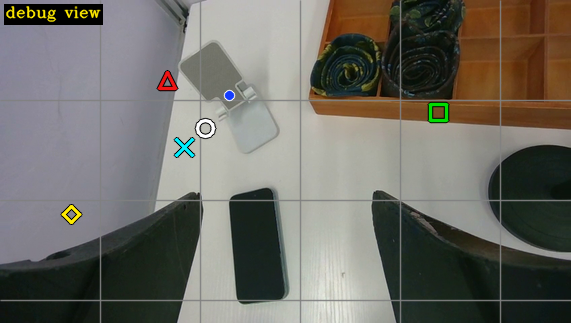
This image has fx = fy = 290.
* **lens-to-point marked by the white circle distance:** 0.49 m.
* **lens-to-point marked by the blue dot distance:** 0.42 m.
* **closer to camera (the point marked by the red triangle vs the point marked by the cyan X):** The point marked by the cyan X.
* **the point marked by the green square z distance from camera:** 0.35 m.
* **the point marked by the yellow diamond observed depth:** 0.41 m.
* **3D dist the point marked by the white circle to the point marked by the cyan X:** 0.05 m.
